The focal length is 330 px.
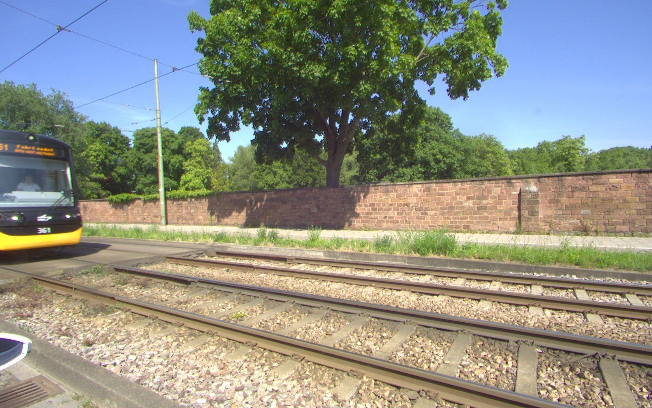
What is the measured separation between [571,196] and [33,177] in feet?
58.7

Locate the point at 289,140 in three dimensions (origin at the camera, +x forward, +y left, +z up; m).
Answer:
(16.37, 1.81, 3.30)

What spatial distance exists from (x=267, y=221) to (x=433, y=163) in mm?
36934

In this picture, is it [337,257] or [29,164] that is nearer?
[337,257]

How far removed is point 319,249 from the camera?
9.89m

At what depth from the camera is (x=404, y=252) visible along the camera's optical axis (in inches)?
343

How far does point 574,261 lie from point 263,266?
278 inches

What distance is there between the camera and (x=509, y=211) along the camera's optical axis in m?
12.2

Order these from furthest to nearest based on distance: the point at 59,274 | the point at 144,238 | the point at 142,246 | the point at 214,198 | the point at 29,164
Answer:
the point at 214,198 > the point at 144,238 > the point at 142,246 > the point at 29,164 > the point at 59,274

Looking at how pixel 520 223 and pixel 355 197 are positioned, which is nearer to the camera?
pixel 520 223

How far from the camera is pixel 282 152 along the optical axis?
18.4 meters

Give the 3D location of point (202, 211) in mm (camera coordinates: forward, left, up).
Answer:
(21457, 7943, -108)

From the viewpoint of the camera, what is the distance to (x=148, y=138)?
79.6m

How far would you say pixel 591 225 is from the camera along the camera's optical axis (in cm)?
1098

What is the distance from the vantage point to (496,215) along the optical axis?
12.5 meters

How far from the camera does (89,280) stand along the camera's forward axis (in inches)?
282

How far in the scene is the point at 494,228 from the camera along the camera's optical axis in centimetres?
1255

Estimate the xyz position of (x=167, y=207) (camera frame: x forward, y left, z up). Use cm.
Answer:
(2346, 1116, 17)

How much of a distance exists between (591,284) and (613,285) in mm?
278

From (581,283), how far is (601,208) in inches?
274

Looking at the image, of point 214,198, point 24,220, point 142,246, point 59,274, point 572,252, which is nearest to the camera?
point 572,252

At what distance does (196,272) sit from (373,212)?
8961mm
